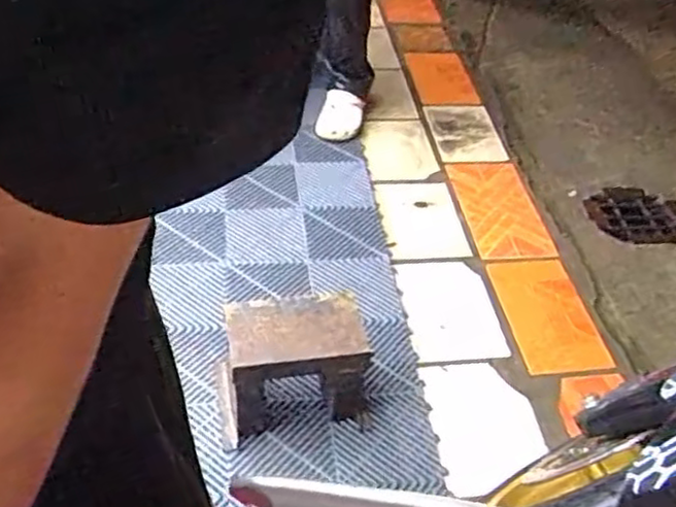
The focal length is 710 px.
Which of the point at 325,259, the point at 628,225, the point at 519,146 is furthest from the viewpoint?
the point at 519,146

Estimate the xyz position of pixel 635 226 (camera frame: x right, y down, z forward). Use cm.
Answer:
(81.0, -7.4, 194.7)

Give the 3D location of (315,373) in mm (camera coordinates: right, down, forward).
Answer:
(-45, 246, 1465)

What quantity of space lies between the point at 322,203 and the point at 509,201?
53.5cm

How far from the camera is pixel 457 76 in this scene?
2661 millimetres

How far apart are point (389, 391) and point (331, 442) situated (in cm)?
18.2

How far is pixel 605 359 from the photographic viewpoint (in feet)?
4.947

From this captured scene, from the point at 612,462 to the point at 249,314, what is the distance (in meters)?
0.647

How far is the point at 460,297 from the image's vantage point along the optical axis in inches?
67.83

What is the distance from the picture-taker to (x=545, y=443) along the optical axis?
4.482ft

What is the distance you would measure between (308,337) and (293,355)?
45 millimetres

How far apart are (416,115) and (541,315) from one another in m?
0.959

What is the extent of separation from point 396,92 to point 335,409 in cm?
133.0

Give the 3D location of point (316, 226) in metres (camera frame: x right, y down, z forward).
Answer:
(-0.054, -0.070, 1.834)

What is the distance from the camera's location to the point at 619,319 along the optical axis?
166.2 cm

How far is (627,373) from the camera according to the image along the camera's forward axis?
1490mm

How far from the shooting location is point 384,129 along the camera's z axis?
2360 mm

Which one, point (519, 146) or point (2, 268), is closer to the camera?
point (2, 268)

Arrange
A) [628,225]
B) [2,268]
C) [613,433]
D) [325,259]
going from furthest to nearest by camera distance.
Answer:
[628,225] → [325,259] → [613,433] → [2,268]

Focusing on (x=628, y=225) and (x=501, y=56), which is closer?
(x=628, y=225)

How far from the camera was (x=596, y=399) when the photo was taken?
1110 mm

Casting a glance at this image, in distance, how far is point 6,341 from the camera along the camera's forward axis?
265mm

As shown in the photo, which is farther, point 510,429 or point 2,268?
point 510,429
